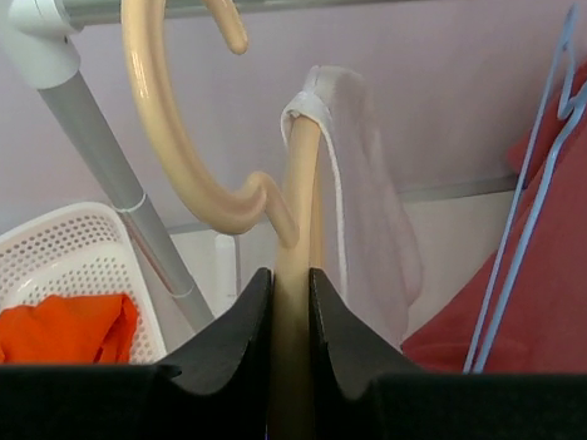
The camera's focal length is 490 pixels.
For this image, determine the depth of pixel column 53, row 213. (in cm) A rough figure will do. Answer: Somewhere near 68 centimeters.
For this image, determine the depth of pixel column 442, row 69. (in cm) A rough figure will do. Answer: Somewhere near 54 centimeters.
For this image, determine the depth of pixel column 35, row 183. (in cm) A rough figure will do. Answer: Somewhere near 64 centimeters.
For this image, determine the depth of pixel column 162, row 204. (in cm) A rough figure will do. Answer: Somewhere near 71 centimeters.
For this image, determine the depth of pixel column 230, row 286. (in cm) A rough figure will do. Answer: Somewhere near 67 centimeters.
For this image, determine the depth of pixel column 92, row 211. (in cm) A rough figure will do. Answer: Somewhere near 69 centimeters.
